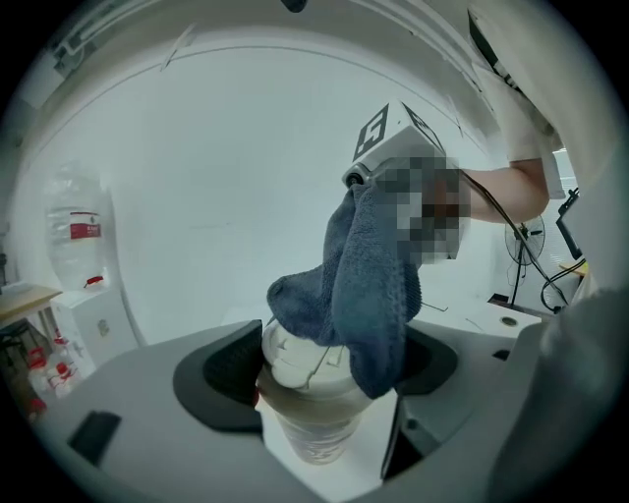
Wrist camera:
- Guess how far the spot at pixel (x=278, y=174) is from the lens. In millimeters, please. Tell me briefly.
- Estimated at 522mm.
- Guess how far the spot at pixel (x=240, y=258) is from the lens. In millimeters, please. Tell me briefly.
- Estimated at 516mm.
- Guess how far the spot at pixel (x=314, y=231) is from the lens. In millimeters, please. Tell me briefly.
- Estimated at 574mm.
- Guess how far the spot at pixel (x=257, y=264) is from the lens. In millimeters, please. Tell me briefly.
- Estimated at 533mm.
